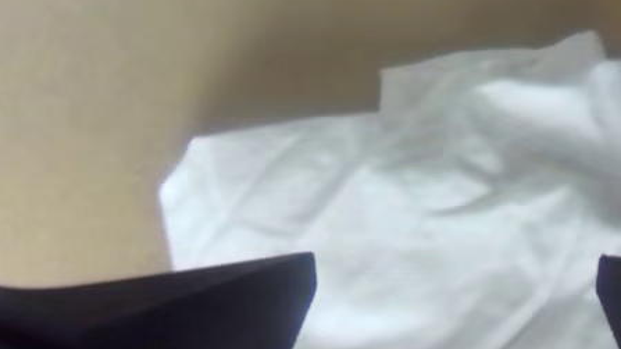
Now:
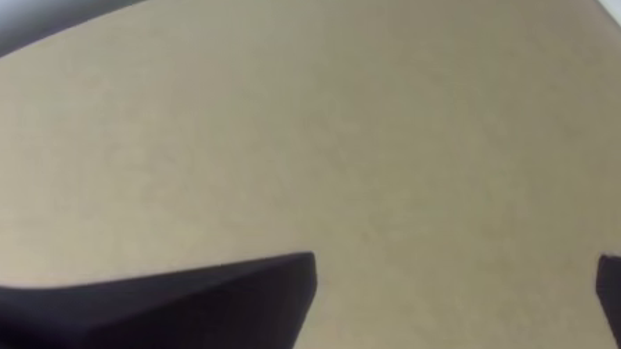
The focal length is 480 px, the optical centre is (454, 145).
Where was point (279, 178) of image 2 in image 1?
[100, 100]
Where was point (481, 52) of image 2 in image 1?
out of view
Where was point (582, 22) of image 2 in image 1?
out of view
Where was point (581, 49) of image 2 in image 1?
out of view
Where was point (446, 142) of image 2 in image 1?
[291, 21]
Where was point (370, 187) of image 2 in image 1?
[198, 88]
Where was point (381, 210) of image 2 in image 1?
[211, 113]
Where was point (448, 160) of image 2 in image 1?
[292, 41]
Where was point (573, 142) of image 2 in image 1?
[457, 0]
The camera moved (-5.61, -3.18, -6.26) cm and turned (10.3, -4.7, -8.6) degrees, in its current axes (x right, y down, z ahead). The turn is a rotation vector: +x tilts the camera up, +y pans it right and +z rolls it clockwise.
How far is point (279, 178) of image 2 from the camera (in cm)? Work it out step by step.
In image 1: (100, 100)
Lens distortion: too large to triangulate
Depth by eye: about 27.6 cm
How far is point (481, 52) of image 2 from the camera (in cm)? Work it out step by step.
In image 1: out of view, so can't triangulate
Depth by eye: about 38.4 cm
